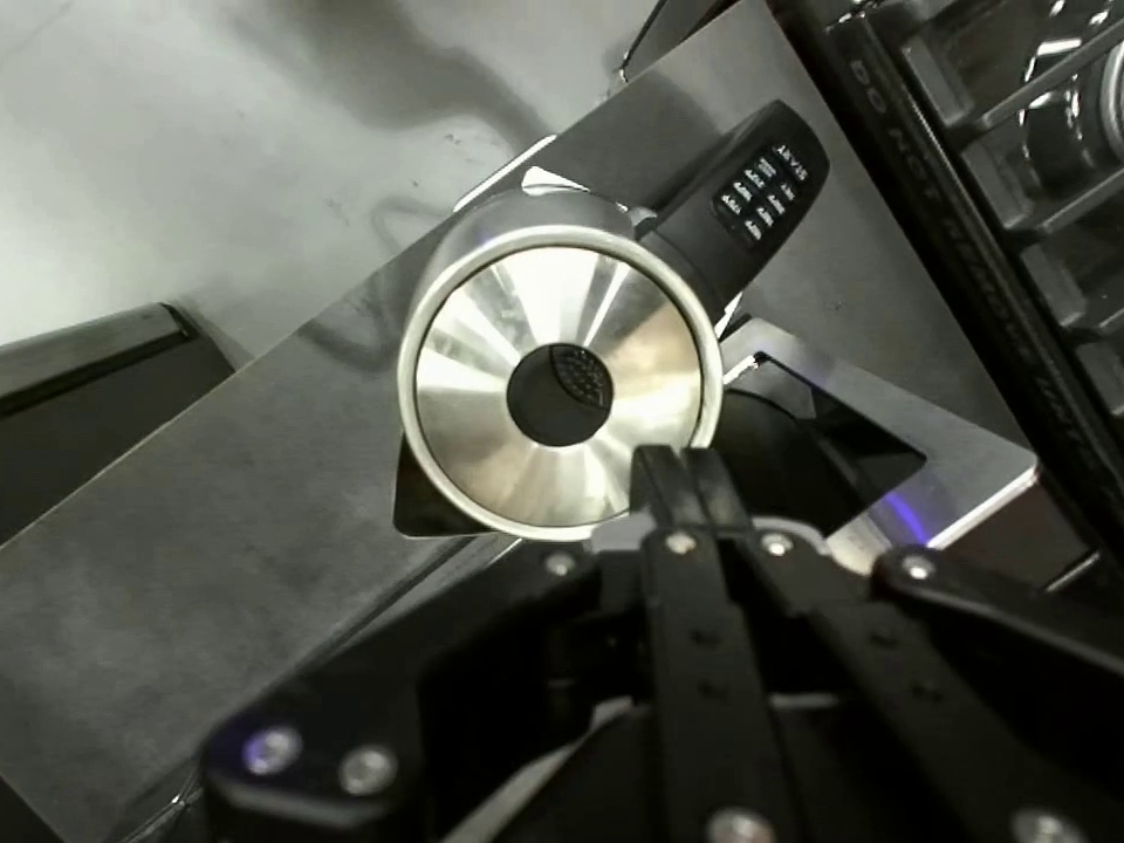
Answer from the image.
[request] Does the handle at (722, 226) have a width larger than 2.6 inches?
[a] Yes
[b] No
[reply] [b] No
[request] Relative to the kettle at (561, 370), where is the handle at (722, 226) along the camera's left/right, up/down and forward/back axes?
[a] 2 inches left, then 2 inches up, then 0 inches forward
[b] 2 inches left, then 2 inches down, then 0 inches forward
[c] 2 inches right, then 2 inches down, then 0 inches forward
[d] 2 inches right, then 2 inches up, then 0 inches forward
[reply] [d] 2 inches right, then 2 inches up, then 0 inches forward
